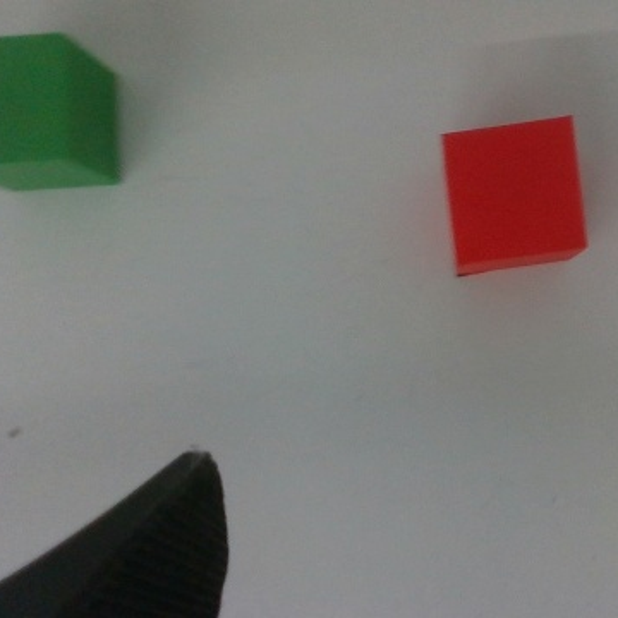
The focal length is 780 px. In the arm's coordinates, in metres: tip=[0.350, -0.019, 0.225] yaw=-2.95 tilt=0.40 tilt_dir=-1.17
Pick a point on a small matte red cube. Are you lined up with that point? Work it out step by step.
Small matte red cube: at (514, 193)
Going straight down, the gripper lands at: (476, 401)
Gap right in the image ≈ 0.014 m
Gap up in the image ≈ 0.082 m
Image right, in the arm's axes = (cos(yaw), sin(yaw)) = (cos(-2.95), sin(-2.95)) = (-0.982, -0.190)
Image up, in the arm's axes = (-sin(yaw), cos(yaw)) = (0.190, -0.982)
Move = gap right · image right + gap up · image up = 0.014 · (-0.982, -0.190) + 0.082 · (0.190, -0.982) = (0.002, -0.083) m
Target = tip + move = (0.350, -0.019) + (0.002, -0.083) = (0.352, -0.102) m
Length of the move = √(0.002² + (-0.083)²) = 0.083 m
Lined up (within 0.02 m)? 0.083 ≥ 0.02, so no
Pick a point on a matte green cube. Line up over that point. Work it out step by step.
Matte green cube: at (30, 110)
Going straight down, the gripper lands at: (476, 401)
Gap right in the image ≈ -0.169 m
Gap up in the image ≈ 0.112 m
Image right, in the arm's axes = (cos(yaw), sin(yaw)) = (cos(-2.95), sin(-2.95)) = (-0.982, -0.190)
Image up, in the arm's axes = (-sin(yaw), cos(yaw)) = (0.190, -0.982)
Move = gap right · image right + gap up · image up = -0.169 · (-0.982, -0.190) + 0.112 · (0.190, -0.982) = (0.187, -0.078) m
Target = tip + move = (0.350, -0.019) + (0.187, -0.078) = (0.537, -0.097) m
Length of the move = √(0.187² + (-0.078)²) = 0.203 m
Lined up before moving (within 0.02 m)? 0.203 ≥ 0.02, so no
